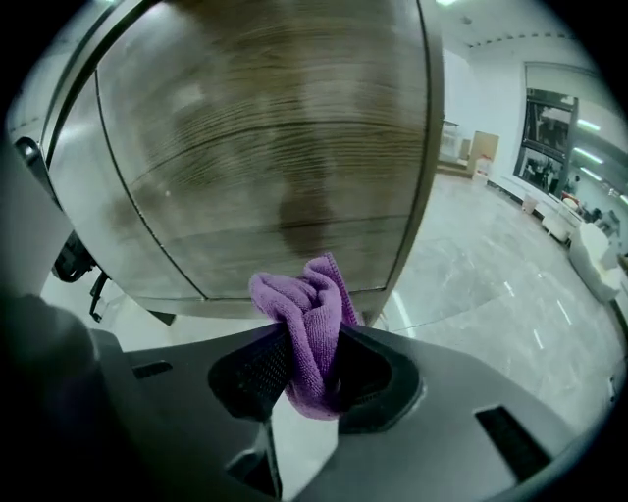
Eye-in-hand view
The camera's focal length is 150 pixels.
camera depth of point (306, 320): 0.086 m.
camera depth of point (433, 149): 0.107 m.
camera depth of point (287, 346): 0.083 m.
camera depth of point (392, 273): 0.225 m.
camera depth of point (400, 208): 0.153 m.
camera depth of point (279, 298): 0.095 m.
